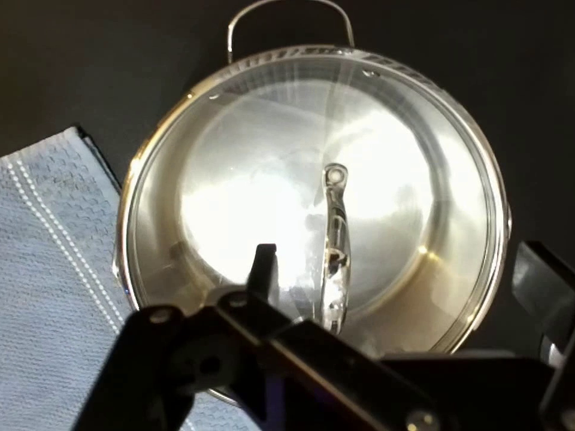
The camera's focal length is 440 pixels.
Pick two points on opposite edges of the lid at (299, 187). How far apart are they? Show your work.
True span ~ 24.1 cm
Edge pixels: (139, 154), (504, 231)
Apparent span = sqrt((504 - 139)**2 + (231 - 154)**2) = 373 px
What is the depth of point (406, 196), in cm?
41.1
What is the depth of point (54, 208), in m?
0.372
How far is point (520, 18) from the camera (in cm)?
38.3
